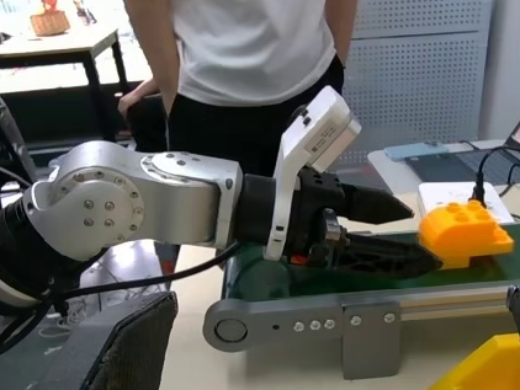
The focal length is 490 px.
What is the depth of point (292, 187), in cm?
31.7
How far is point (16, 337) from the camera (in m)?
0.33
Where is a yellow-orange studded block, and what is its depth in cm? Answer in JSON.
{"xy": [461, 233], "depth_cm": 34.2}
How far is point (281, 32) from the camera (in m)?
0.89
